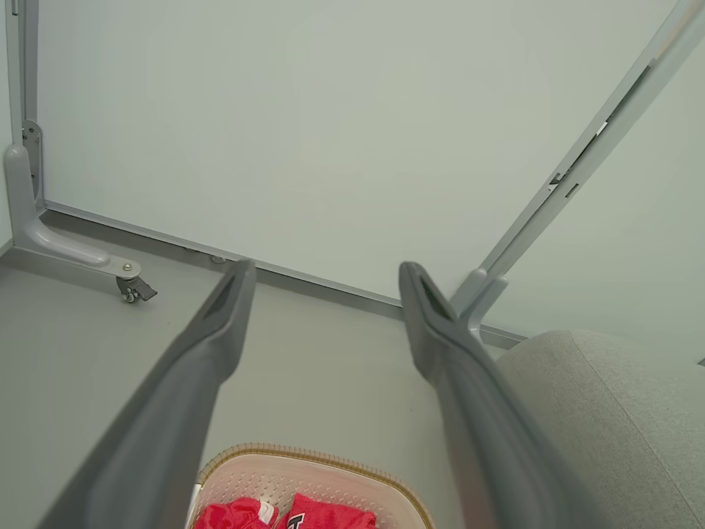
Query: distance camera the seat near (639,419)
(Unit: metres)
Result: Maybe 0.488 m.
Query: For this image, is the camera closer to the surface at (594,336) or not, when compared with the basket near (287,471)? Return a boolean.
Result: false
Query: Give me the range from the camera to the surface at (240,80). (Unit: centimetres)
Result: About 57.4 cm from the camera.
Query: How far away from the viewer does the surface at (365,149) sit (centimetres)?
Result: 67.7 cm.
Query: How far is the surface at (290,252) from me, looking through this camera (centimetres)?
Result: It's roughly 79.8 cm from the lens.
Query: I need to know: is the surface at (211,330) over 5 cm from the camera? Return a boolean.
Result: true
